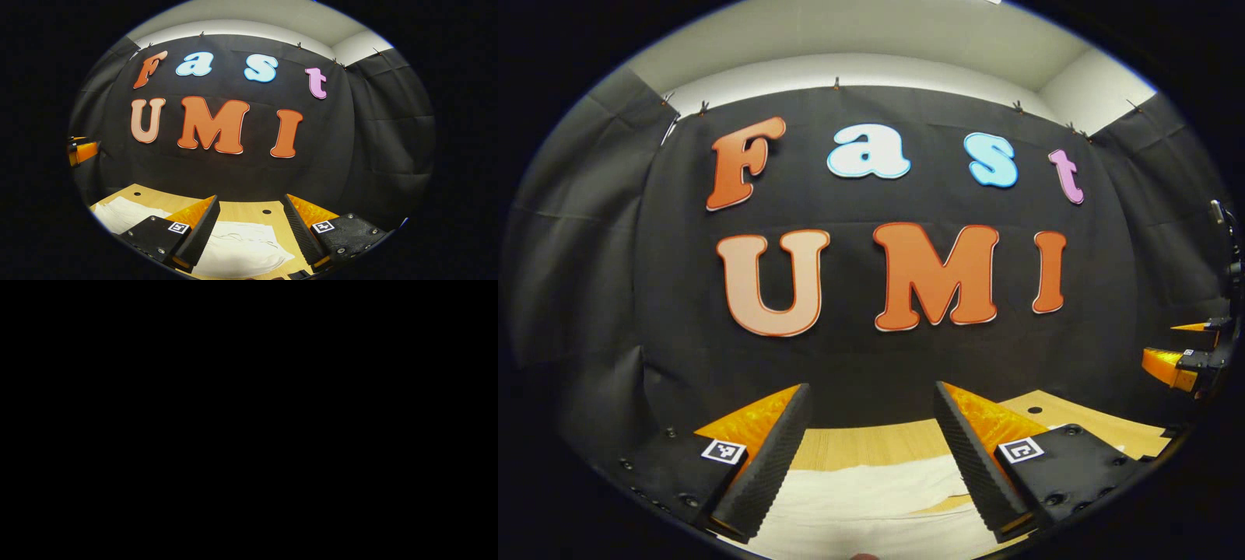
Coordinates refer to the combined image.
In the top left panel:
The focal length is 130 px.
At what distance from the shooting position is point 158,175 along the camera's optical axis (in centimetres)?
59.7

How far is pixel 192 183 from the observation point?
65.9cm

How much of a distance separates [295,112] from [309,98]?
0.184 m

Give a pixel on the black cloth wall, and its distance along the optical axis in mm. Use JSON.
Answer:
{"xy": [350, 156], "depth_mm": 924}

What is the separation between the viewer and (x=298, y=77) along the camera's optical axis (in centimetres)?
68.6

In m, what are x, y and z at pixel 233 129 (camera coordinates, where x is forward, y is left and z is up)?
(0.653, 0.088, 0.084)

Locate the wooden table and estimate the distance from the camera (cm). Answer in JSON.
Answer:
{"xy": [249, 210], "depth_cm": 64.2}

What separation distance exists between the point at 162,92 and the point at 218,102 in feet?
1.202

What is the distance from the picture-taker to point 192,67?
0.546 m

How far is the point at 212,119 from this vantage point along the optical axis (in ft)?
2.034

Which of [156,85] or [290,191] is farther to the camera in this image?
[290,191]

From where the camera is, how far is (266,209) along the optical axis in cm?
67.0

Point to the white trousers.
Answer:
(237, 249)

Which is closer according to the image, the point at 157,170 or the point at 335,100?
the point at 157,170

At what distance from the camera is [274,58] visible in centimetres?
62.6

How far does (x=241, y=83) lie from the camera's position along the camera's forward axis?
621 millimetres

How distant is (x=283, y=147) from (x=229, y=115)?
0.388 m

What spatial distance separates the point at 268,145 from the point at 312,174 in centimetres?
46.9

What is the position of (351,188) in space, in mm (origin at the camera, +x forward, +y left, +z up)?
(845, -1003, -502)
